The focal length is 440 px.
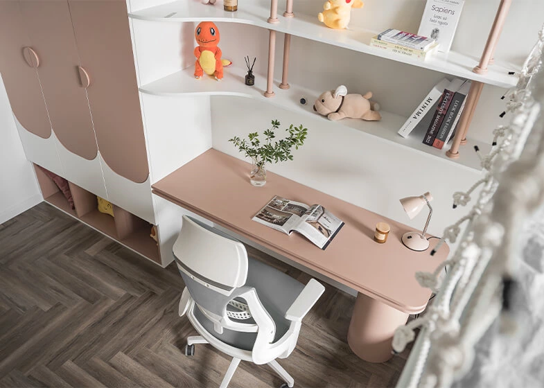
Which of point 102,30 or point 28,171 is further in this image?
point 28,171

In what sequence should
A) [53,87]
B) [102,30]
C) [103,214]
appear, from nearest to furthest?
[102,30] < [53,87] < [103,214]

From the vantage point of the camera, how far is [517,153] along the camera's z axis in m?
0.55

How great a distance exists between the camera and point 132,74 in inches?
86.5

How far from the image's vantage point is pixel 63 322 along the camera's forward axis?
2508mm

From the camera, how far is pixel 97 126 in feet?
8.38

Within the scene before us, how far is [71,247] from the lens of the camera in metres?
3.00

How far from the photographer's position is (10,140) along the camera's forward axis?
3043mm

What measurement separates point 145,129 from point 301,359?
149 cm

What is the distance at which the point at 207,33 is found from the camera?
7.26ft

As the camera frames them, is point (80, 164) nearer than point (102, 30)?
No

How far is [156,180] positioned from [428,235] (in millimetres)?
1524

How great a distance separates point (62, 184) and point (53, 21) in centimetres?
134

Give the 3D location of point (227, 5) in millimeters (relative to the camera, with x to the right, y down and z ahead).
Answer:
(-211, -897, 2104)

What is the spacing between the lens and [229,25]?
2350mm

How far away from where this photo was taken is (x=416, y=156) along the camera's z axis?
210 cm

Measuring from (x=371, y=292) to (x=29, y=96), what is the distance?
2364 mm

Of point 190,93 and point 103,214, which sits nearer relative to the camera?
point 190,93

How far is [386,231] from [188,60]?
4.69ft

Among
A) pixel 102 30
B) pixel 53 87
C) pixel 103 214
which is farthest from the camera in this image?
pixel 103 214

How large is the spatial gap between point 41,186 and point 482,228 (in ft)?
11.6

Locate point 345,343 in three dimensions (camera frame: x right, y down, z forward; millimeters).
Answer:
(414, 842, 2486)

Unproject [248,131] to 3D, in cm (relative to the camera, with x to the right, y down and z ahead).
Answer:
(-14, -37, 261)
